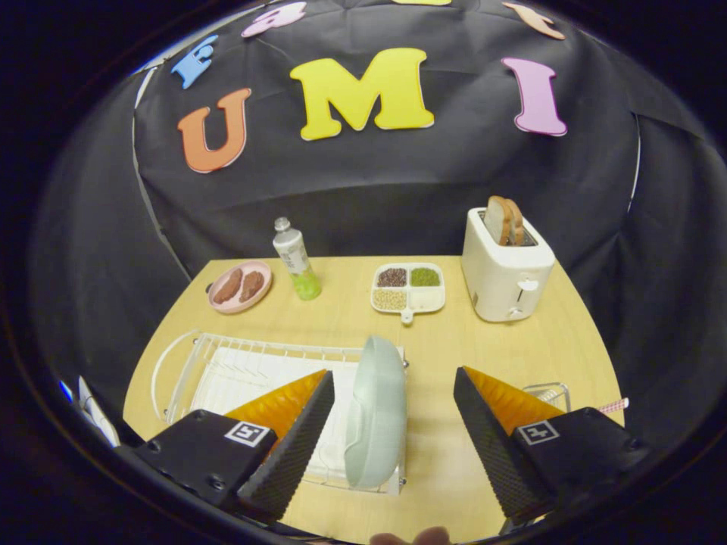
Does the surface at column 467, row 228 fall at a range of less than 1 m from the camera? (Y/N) Y
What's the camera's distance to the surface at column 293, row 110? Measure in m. 0.495 m
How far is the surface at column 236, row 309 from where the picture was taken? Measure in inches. 21.4 in
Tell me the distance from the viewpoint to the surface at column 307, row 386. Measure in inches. 4.8 in
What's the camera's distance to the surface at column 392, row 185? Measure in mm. 621 mm
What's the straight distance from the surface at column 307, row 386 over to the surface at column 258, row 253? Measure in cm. 80.3 cm
